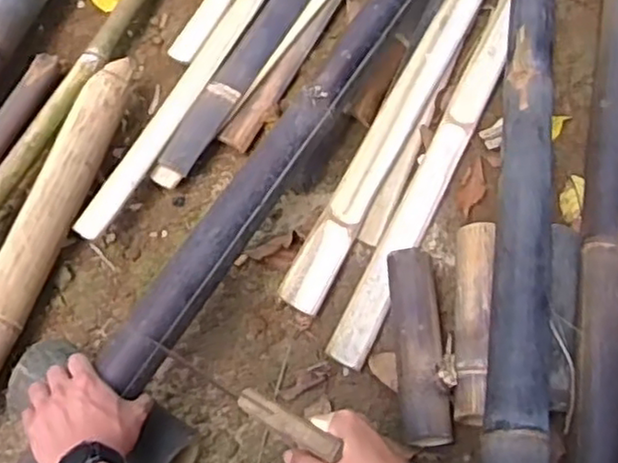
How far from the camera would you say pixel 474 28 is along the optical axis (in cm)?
105.5

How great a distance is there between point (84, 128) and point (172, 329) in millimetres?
340

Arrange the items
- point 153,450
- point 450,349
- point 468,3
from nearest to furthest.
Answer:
point 153,450
point 450,349
point 468,3

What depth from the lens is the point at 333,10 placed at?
41.32 inches

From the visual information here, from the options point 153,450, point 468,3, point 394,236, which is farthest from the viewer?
point 468,3

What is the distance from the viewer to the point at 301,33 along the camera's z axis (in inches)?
40.13

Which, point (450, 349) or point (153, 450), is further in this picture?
point (450, 349)

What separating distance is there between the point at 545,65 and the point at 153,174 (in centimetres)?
56.5

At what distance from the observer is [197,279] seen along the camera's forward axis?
723 mm

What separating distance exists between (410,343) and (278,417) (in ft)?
0.83

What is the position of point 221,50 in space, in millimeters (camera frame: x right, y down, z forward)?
(-131, -272, 999)

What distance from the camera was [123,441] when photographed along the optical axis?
61.9cm

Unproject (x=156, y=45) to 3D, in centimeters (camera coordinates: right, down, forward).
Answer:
(-23.7, -28.8, 103.7)

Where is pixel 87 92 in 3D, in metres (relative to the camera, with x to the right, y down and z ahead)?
(-0.300, -0.189, 0.908)

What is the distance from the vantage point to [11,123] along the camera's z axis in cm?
96.2

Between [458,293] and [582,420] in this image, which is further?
[458,293]

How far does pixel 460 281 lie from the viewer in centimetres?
83.2

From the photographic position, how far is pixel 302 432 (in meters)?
0.57

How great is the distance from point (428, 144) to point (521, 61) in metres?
0.17

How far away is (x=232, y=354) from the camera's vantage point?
82.9 centimetres

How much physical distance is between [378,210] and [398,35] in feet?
0.97

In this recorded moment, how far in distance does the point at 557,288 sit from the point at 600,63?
40.3 cm

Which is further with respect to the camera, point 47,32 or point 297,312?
point 47,32
